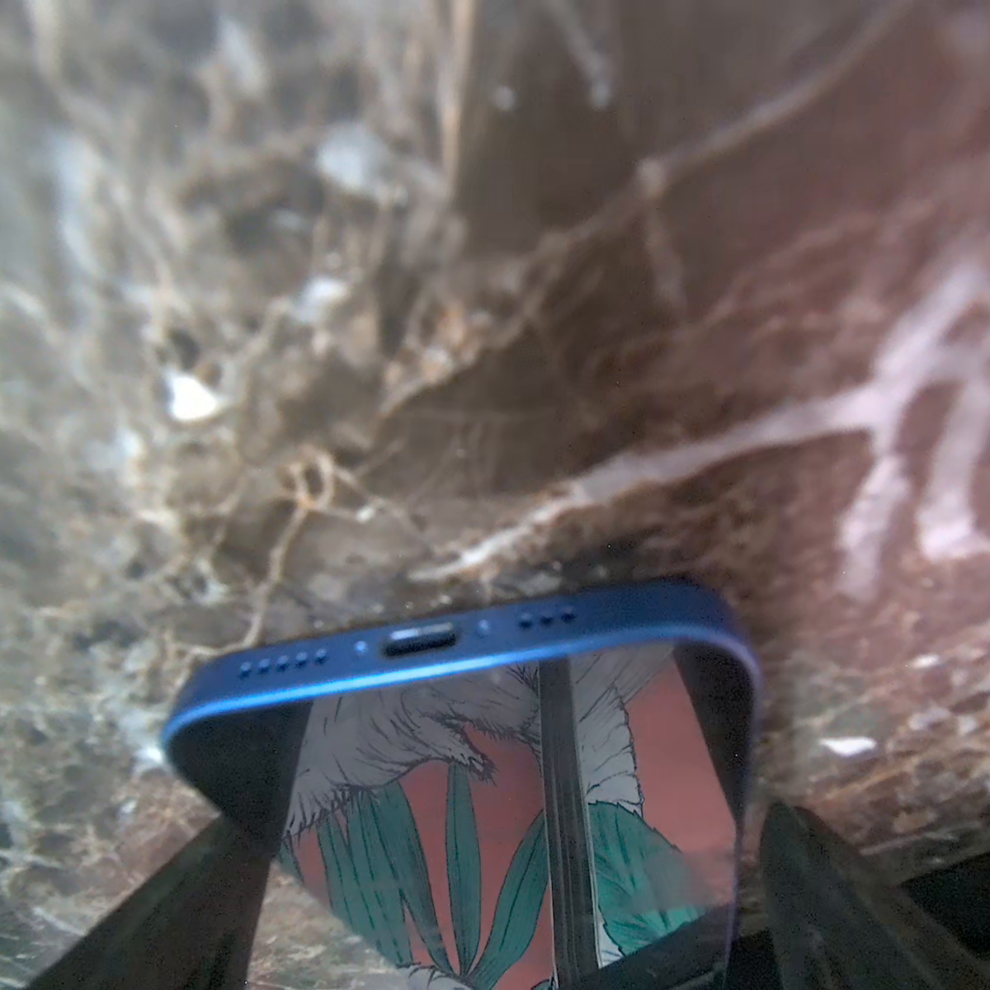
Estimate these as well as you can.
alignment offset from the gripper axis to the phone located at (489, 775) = Left by 3 millimetres and up by 20 millimetres
